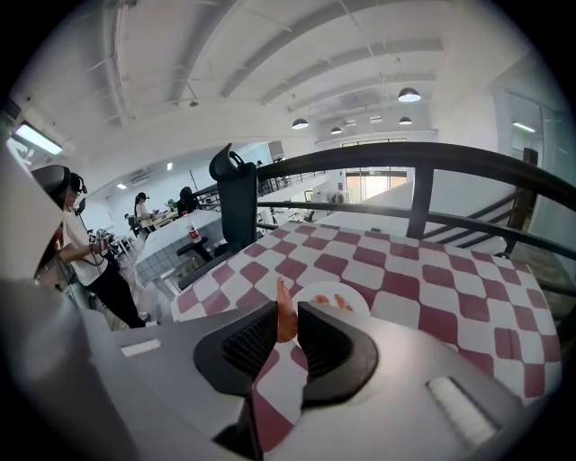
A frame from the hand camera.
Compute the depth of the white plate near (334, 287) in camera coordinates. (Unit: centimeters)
26.7
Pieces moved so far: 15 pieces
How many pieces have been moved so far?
15 pieces
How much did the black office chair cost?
I can't tell the chair's price from the photo.
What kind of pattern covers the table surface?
A red and white checkered pattern
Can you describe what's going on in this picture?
A gripper holds a small orange-pink item above a plate with similar pieces on a checkered tabletop, in a bright, high-ceilinged room with a dark railing and people off to the left.
